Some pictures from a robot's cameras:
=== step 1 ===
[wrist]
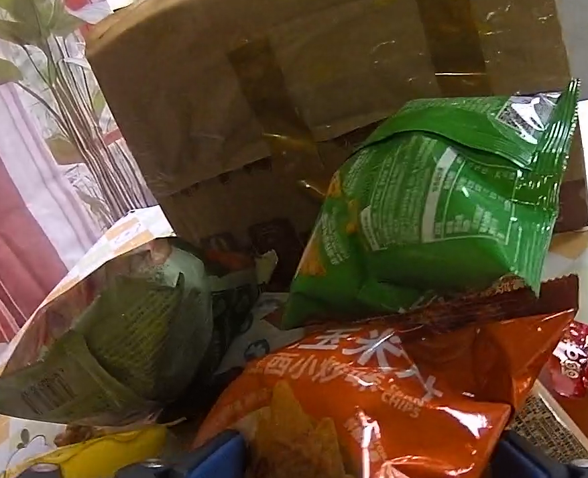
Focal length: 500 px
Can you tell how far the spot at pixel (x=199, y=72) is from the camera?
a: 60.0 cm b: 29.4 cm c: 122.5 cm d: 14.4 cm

b

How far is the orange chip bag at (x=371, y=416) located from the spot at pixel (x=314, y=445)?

1.5 cm

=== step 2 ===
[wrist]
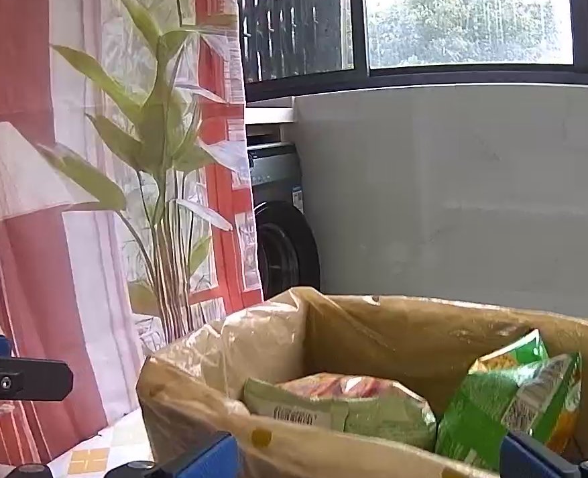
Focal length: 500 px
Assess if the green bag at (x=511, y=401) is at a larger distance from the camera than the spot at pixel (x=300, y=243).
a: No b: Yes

a

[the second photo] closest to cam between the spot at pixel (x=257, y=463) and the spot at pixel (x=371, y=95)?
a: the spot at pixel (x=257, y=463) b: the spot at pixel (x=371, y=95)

a

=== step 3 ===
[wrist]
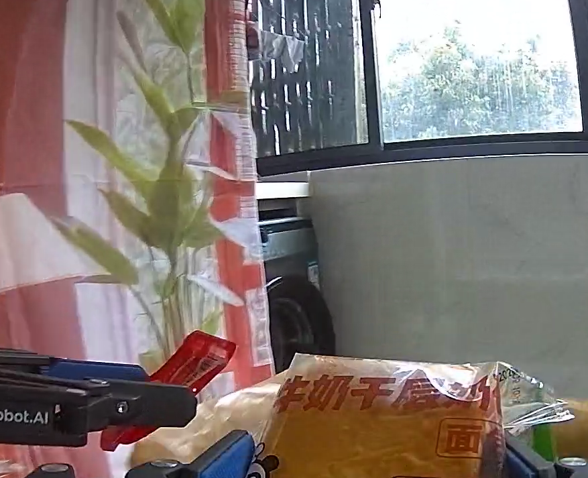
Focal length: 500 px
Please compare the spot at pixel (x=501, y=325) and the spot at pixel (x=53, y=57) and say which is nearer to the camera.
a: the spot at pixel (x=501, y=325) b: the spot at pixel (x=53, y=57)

b

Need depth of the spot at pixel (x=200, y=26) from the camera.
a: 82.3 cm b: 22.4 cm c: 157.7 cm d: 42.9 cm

a

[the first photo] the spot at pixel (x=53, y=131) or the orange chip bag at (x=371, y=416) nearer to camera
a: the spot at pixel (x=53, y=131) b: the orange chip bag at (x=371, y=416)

b

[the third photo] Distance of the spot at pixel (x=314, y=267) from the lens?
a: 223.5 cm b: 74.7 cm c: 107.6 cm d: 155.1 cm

d

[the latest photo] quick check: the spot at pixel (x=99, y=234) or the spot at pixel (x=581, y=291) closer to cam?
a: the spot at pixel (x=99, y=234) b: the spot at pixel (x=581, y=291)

a

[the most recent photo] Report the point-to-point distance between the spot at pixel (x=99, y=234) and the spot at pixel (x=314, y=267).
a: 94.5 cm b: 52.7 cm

a

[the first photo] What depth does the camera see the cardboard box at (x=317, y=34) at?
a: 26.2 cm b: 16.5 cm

a

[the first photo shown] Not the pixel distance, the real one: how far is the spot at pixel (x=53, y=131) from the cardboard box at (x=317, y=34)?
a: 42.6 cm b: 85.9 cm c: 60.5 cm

c

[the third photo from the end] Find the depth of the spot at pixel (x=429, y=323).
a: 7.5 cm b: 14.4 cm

b

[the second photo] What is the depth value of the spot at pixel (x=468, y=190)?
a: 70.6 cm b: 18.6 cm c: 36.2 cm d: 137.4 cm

d

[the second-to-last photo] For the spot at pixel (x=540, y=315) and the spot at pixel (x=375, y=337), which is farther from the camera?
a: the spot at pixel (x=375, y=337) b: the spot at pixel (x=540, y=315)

a

